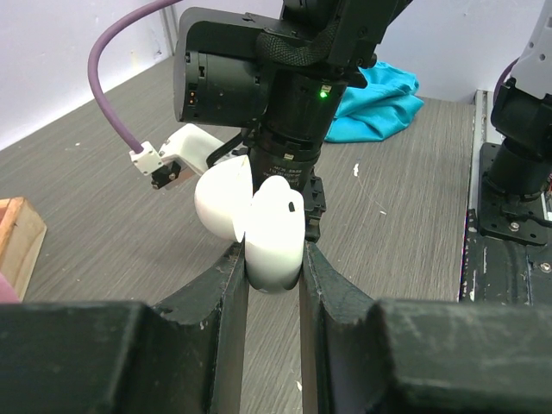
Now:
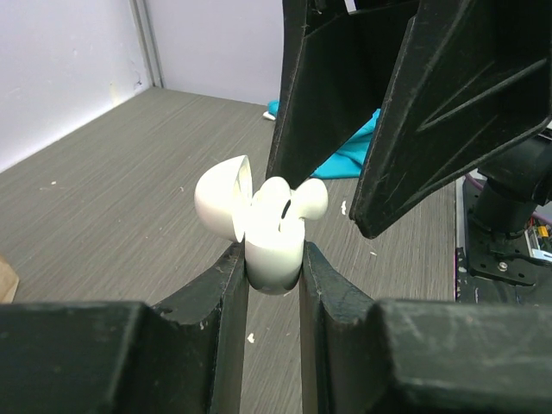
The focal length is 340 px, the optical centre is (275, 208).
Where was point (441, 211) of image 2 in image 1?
[455, 175]
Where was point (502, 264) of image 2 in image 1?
[514, 224]
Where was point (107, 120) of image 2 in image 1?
[128, 87]
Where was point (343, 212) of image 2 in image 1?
[355, 174]
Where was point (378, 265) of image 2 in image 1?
[387, 223]
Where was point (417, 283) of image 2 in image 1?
[425, 241]
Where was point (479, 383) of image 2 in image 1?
on the gripper
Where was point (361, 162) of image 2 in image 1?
[377, 127]
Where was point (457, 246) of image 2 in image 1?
[469, 207]
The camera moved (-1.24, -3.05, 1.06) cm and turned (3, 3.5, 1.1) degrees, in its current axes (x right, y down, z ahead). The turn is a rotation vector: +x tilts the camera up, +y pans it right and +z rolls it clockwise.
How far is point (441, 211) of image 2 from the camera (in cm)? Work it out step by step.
Same point in image 1: (455, 175)
Lens distortion: small
Without the rotation = (455, 175) rotated by (-3, -3.5, -1.1) degrees = (428, 190)
Disparity in y = 190 - 211 = -21 px
Pixels from centre = 190 - 208 = -18 px
Depth = (focal length · move down - pixels from centre · move ahead) / disparity = (340 · (-3.05) - (-18) · 1.06) / (-21) = (-1037 - (-19.08)) / (-21) = -1017.92 / (-21) = 48.5 cm
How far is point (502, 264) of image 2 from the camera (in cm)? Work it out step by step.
Same point in image 1: (514, 224)
Lens distortion: small
Without the rotation = (514, 224) rotated by (-3, -3.5, -1.1) degrees = (485, 237)
Disparity in y = 237 - 264 = -27 px
Pixels from centre = 237 - 208 = 29 px
Depth = (focal length · move down - pixels from centre · move ahead) / disparity = (340 · (-3.05) - 29 · 1.06) / (-27) = (-1037 - 30.74) / (-27) = -1067.74 / (-27) = 39.5 cm
